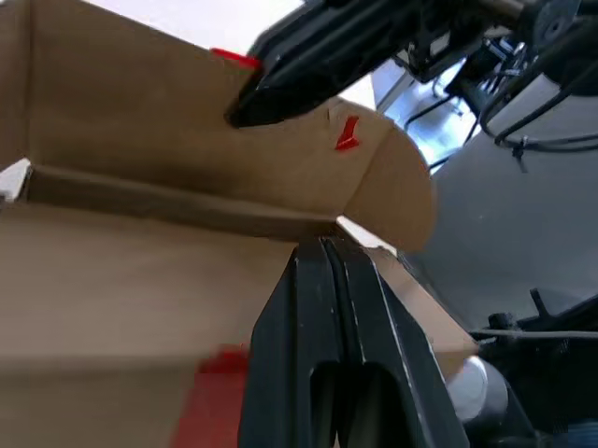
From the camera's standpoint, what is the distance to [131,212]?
154 millimetres

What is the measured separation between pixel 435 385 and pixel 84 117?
137 millimetres

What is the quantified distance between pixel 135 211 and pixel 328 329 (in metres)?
0.123

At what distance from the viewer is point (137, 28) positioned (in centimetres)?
11.9

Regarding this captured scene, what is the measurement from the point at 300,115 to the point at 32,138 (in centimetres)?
9.6

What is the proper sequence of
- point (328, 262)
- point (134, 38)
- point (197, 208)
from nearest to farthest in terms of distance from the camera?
point (328, 262) < point (134, 38) < point (197, 208)

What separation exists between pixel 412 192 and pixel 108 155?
13.9cm

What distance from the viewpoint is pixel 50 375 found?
77 millimetres

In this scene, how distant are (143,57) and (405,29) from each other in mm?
91

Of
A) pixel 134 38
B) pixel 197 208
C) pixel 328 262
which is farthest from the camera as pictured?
pixel 197 208

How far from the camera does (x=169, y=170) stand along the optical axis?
15.6cm

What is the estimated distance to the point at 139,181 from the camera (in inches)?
6.12

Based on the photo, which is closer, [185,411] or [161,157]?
[185,411]

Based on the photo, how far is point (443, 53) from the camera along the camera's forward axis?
5.55 inches

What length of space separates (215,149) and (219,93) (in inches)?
0.99

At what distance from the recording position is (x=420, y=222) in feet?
0.620

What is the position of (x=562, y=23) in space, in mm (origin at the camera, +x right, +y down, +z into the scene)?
(88, -68, 122)

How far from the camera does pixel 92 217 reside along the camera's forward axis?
0.405 ft

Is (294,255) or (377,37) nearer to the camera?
(294,255)

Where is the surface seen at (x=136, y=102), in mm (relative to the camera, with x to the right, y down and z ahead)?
(-60, -45, 134)

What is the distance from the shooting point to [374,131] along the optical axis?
0.595 feet

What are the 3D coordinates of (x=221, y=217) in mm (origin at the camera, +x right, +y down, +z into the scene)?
(-36, -4, 174)

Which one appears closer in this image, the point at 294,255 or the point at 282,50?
the point at 294,255
